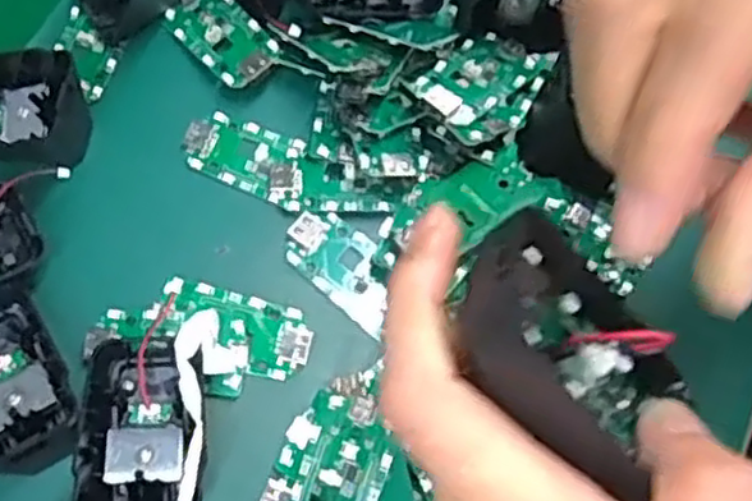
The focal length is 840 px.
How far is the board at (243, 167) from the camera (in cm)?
36.8
